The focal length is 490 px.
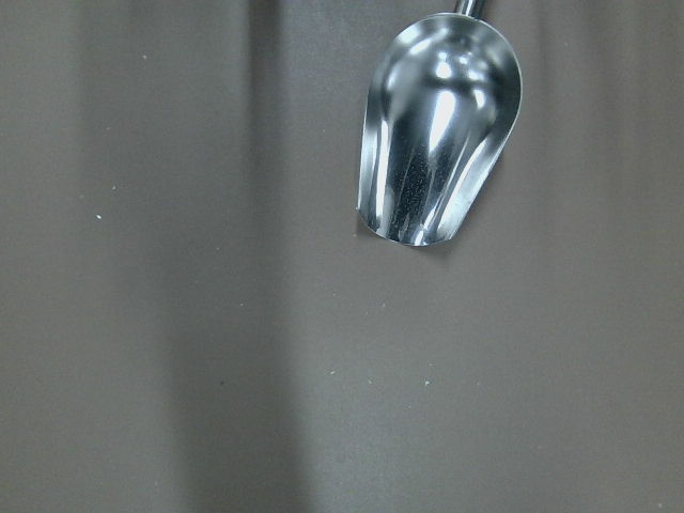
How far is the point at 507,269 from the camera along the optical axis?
1.152 ft

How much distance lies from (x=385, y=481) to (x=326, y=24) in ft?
1.075

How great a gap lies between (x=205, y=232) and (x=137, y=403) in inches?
5.17

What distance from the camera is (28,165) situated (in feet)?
1.150

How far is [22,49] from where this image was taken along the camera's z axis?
35.0cm

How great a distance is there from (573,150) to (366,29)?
170 millimetres

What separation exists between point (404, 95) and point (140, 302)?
0.760ft

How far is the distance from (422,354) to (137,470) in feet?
0.721

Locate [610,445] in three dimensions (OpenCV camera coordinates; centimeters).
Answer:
(19.1, 13.6, 35.2)

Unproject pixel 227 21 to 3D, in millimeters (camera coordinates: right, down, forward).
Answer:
(-82, -165, 350)

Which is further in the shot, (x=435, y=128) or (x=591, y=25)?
(x=591, y=25)

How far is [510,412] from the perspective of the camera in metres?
0.352

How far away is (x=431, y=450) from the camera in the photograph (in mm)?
352

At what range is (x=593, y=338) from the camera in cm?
35.1

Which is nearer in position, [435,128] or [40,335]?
[435,128]

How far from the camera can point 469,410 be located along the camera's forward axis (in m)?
0.352

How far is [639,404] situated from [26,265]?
44.8cm

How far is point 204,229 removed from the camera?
13.81 inches

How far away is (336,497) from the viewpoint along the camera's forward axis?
352 mm

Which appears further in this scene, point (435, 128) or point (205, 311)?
point (205, 311)

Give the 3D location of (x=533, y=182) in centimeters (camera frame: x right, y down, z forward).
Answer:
(13.5, -5.2, 35.0)
